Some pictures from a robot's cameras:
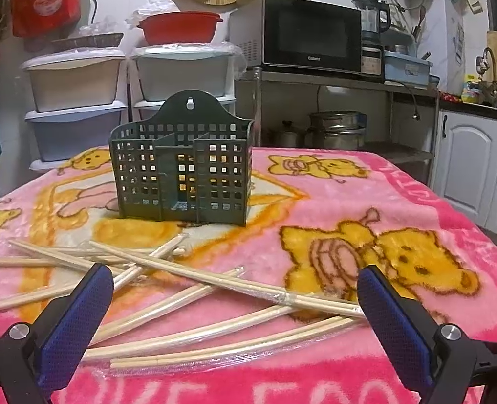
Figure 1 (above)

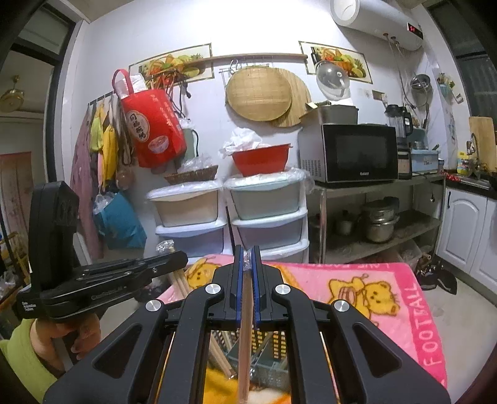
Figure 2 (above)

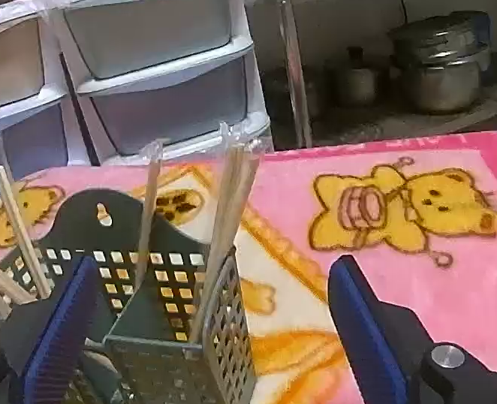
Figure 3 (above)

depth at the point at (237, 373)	0.29 m
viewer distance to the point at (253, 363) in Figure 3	0.35 m
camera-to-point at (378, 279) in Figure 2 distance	0.45 m
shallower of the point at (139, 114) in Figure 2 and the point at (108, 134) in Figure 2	the point at (139, 114) in Figure 2
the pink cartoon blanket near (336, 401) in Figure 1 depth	0.14 m
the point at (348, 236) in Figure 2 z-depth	1.03 m
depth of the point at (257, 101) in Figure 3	0.92 m
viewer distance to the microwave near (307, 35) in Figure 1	0.93 m
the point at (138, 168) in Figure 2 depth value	1.02 m
